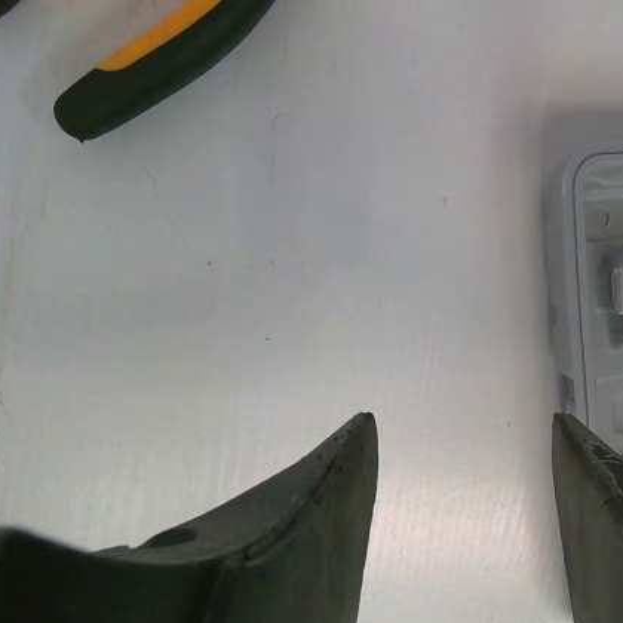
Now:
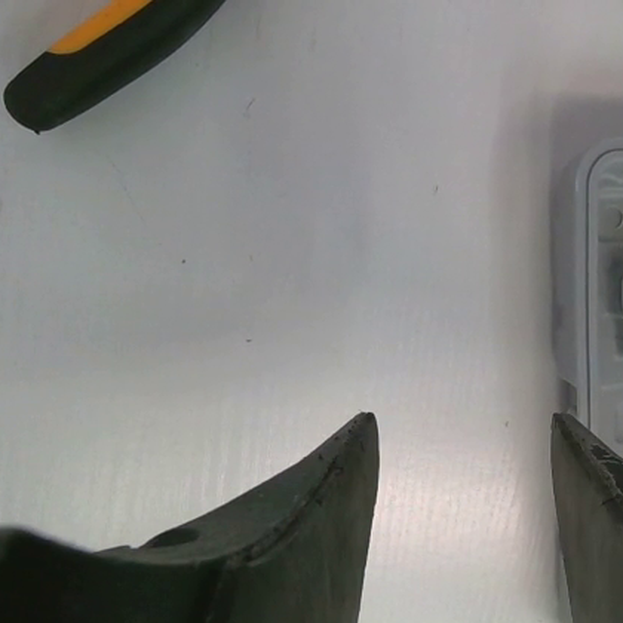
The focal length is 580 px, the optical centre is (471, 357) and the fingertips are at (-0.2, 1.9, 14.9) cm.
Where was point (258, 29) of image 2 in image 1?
[284, 52]
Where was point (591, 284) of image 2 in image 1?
[582, 281]
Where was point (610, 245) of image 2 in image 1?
[598, 244]
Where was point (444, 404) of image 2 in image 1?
[448, 402]
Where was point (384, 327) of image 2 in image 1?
[391, 328]
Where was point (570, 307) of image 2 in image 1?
[563, 305]
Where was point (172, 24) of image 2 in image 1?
[208, 45]
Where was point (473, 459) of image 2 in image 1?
[477, 456]
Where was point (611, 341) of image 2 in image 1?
[605, 336]
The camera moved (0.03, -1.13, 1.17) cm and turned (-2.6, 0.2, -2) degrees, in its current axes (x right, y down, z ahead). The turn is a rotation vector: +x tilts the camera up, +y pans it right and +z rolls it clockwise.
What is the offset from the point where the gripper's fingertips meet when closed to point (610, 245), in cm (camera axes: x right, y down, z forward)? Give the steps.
In image 1: (598, 244)
Lens distortion: small
With the camera's turn undone = (598, 244) rotated by (2.6, -0.2, 2) degrees = (601, 221)
Disparity in y = 221 - 245 = -24 px
Pixels from centre = 221 - 357 = -136 px
Depth = (focal length * move down - pixels from centre * move ahead) / disparity = (580 * (-1.13) - (-136) * 1.17) / (-24) = (-655.4 - (-159.12)) / (-24) = -496.28 / (-24) = 20.7 cm
Right of the camera = (x - centre x) * depth / focal length = (610 - 471) * 20.7 / 580 = 5.0 cm
Down from the camera = (y - centre y) * depth / focal length = (245 - 357) * 20.7 / 580 = -4.0 cm
Offset = (right, down, depth) - fingertips = (5.0, -4.0, 20.7) - (-0.2, 1.9, 14.9) = (5.2, -5.9, 5.8) cm
Between the fingers? no
